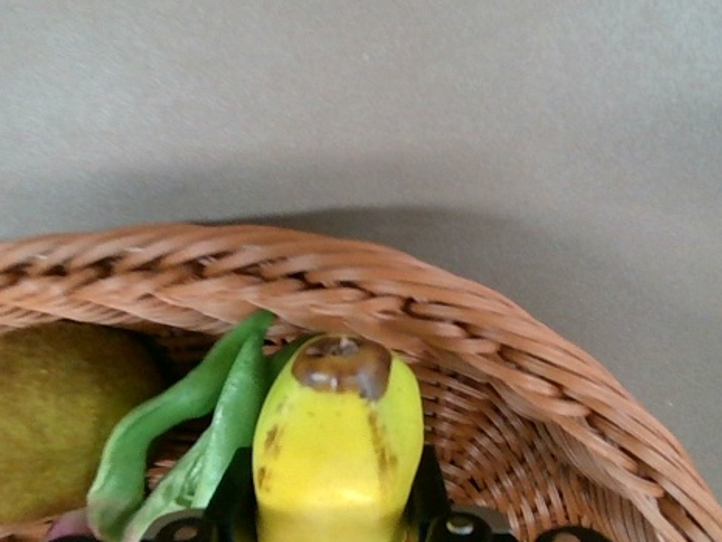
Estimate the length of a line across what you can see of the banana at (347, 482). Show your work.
True size ≈ 3.4 cm
Edge pixels: (255, 482), (412, 482)
Apparent size = 412 − 255 = 157 px
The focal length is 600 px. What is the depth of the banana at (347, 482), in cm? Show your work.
Depth = focal length × true size / apparent size = 600 × 3.4 / 157 = 13.0 cm
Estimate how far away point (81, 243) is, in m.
0.140
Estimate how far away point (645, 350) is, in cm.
18.7
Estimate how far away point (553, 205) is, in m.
0.183
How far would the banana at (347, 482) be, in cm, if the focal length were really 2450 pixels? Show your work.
Depth = focal length × true size / apparent size = 2450 × 3.4 / 157 = 53.1 cm
